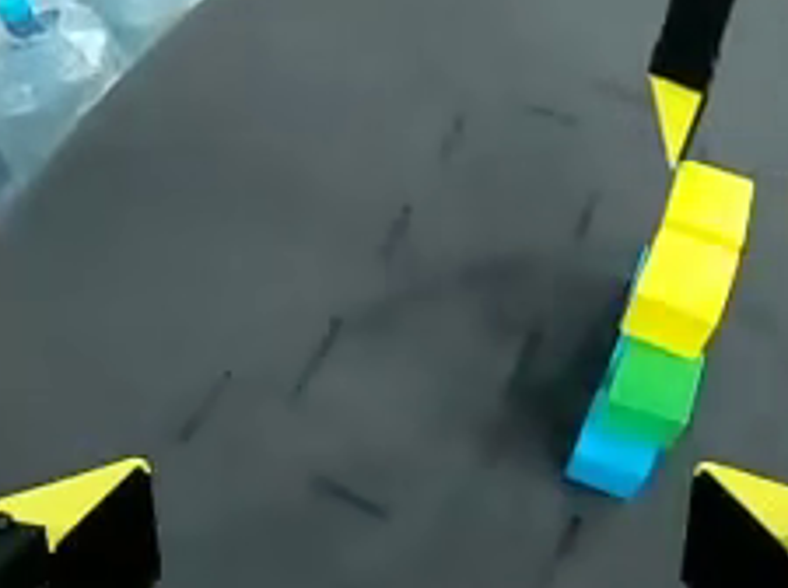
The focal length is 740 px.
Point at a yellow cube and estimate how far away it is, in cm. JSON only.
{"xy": [684, 285], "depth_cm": 23.3}
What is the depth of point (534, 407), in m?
0.302
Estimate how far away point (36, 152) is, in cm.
109.7
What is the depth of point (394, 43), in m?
0.450
